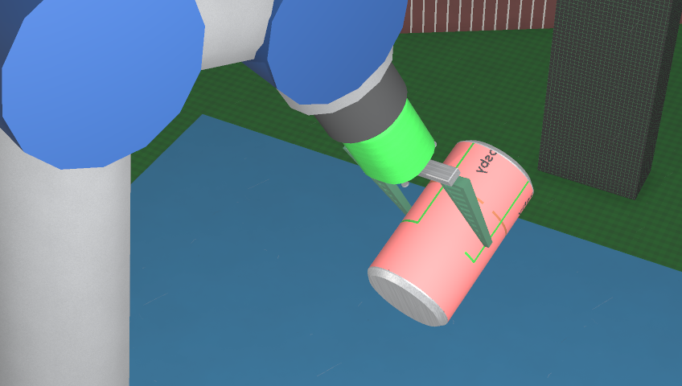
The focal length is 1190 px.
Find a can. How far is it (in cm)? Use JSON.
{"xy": [444, 238], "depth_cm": 80.7}
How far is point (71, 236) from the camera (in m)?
0.56
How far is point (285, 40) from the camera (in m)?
0.62
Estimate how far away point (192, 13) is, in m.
0.52
